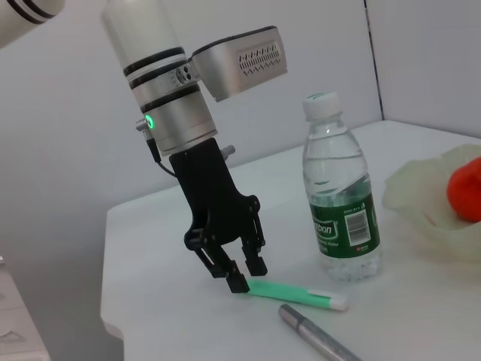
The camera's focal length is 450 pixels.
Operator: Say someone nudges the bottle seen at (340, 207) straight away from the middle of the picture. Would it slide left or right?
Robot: right
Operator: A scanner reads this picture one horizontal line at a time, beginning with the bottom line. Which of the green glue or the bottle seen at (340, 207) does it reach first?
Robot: the green glue
